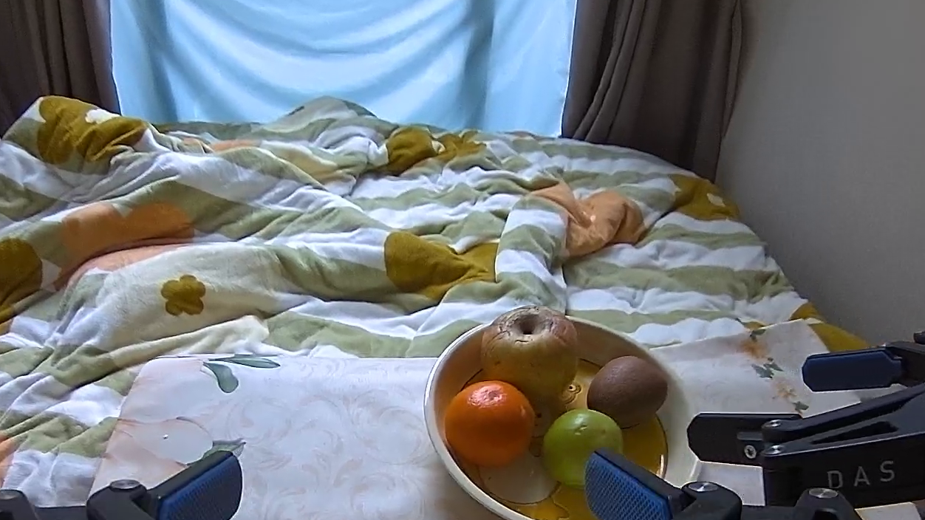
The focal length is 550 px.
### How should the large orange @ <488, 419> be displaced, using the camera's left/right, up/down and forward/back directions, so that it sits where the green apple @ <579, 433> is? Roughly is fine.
Right 6 cm, then down 1 cm, then back 1 cm.

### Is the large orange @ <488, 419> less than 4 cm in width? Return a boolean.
False

